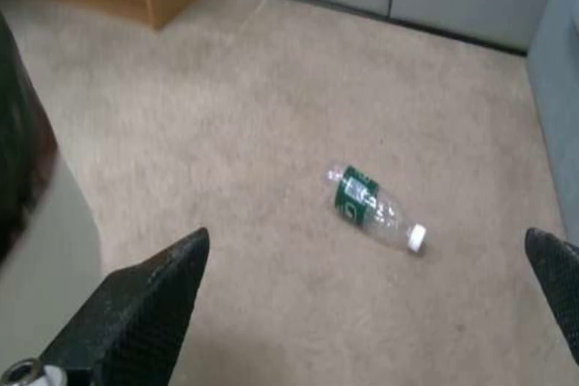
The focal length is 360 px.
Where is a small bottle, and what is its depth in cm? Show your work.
Position in the image: (362, 202)
Endpoints: (326, 176), (422, 242)
Size in pixels = √((422 − 326)² + (242 − 176)²) = 116 px
Real size ≈ 21.1 cm
Distance = focal length × real size ÷ size in pixels = 360 × 21.1 ÷ 116 = 65.5 cm
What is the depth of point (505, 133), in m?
0.86
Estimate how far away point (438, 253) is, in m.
0.62
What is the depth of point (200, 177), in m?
0.67
